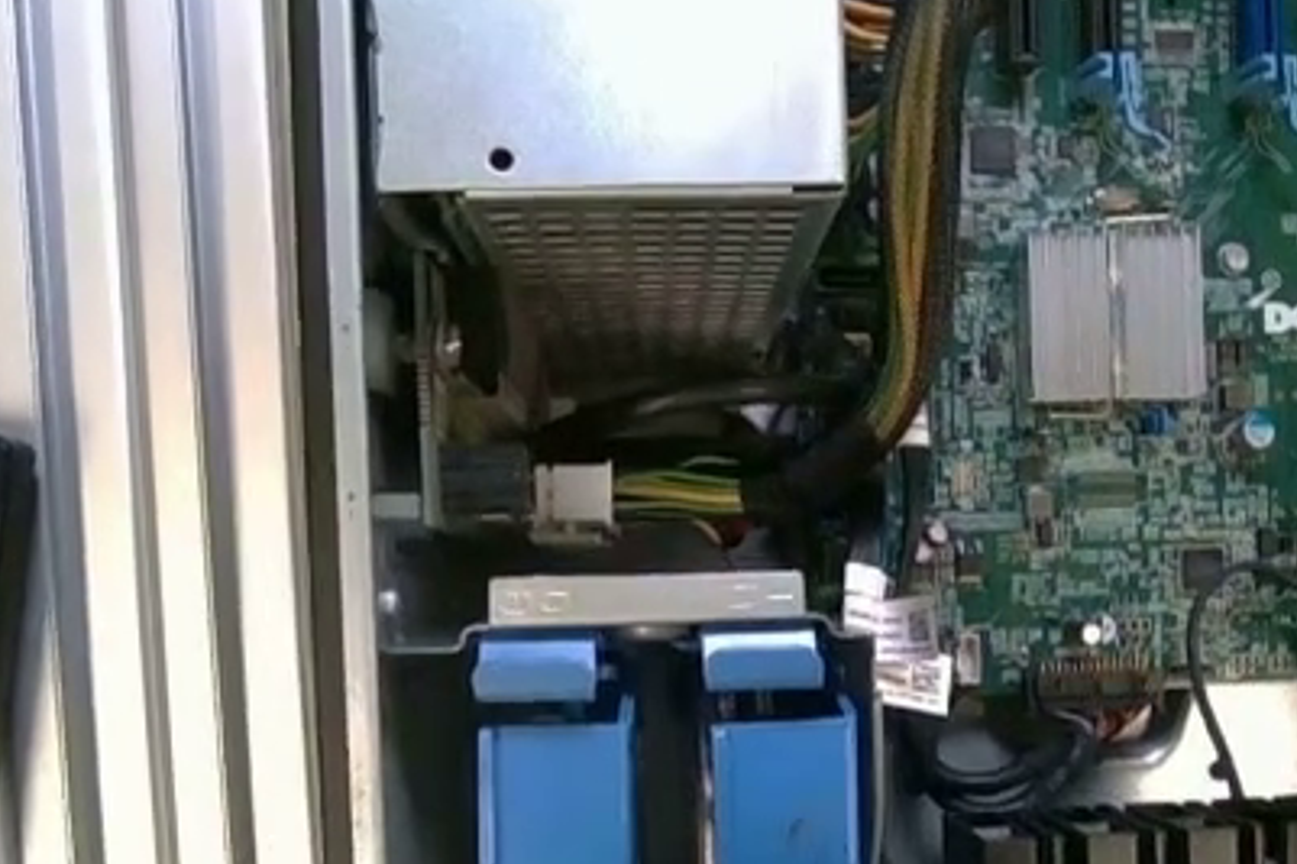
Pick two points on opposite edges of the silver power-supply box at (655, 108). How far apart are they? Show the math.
Actual size ≈ 6.1 cm
Endpoints: (376, 108), (842, 108)
Apparent size = 842 − 376 = 466 px
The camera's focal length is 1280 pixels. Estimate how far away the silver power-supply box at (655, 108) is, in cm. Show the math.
Depth = focal length × actual size ÷ apparent size = 1280 × 6.1 ÷ 466 = 16.8 cm
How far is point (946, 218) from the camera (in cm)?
23.5
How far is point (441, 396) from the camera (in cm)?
19.5
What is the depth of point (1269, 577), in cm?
31.4
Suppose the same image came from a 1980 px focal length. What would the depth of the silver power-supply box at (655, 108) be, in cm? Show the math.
Depth = focal length × actual size ÷ apparent size = 1980 × 6.1 ÷ 466 = 25.9 cm
